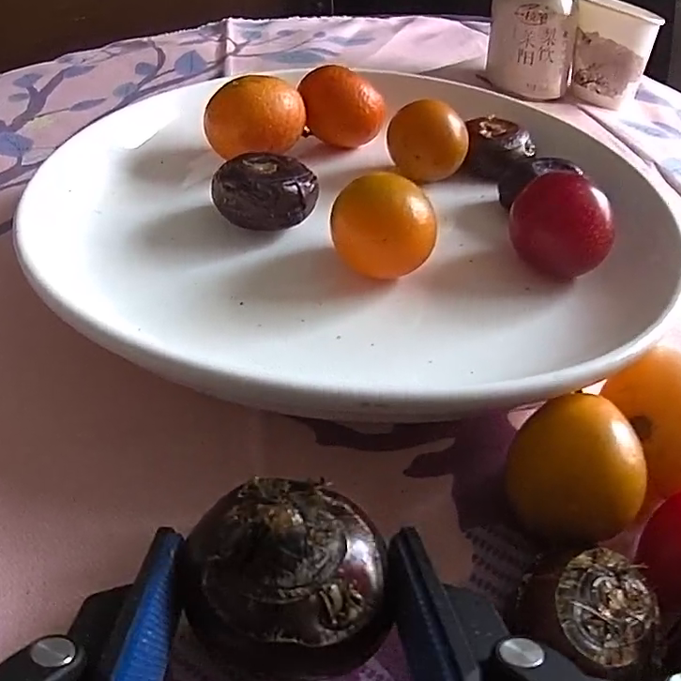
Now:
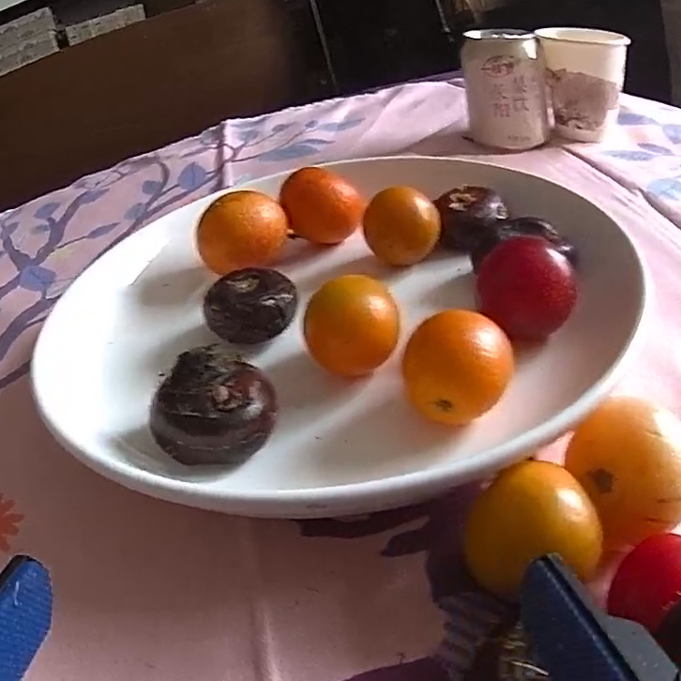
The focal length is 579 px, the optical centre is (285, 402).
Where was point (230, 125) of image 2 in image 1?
[232, 22]
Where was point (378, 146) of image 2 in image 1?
[391, 66]
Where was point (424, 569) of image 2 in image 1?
[451, 495]
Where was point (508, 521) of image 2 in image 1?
[564, 448]
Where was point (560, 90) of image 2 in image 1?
[586, 52]
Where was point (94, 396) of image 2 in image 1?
[82, 263]
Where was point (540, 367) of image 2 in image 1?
[567, 307]
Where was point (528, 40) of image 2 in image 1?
out of view
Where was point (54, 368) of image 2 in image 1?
[39, 229]
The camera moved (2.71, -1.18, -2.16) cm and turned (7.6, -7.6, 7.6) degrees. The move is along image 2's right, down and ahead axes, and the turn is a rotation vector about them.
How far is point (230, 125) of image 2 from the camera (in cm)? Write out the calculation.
In image 1: (232, 22)
Lens distortion: too large to triangulate
Estimated depth ~ 54.5 cm
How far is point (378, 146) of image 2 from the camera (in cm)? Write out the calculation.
In image 1: (391, 66)
Lens distortion: too large to triangulate
Estimated depth ~ 42.8 cm
